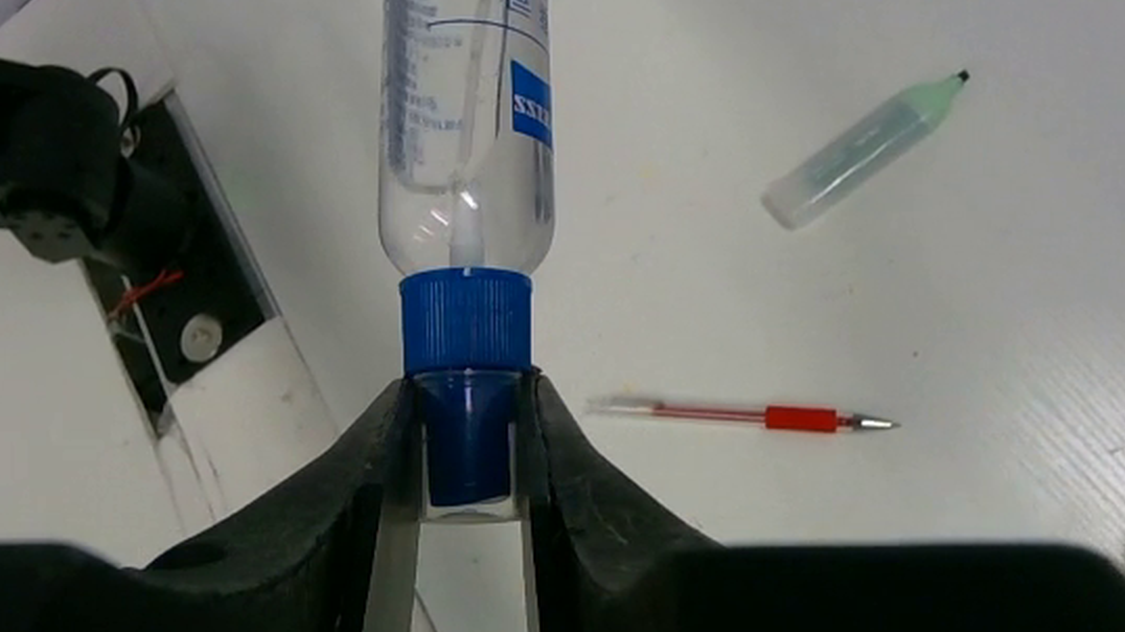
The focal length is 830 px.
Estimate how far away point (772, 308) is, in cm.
38.3
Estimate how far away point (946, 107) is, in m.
0.373
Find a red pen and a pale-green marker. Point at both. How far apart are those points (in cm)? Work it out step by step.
Red pen: pixel (783, 419), depth ≈ 36.1 cm
Pale-green marker: pixel (900, 122), depth ≈ 37.5 cm
Offset across the image ≈ 14.5 cm
Depth offset = 37.5 − 36.1 = 1.4 cm
Total distance = √(offset across the image² + depth offset²) = √(14.5² + 1.4²) = 14.6 cm
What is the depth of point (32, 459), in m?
0.532
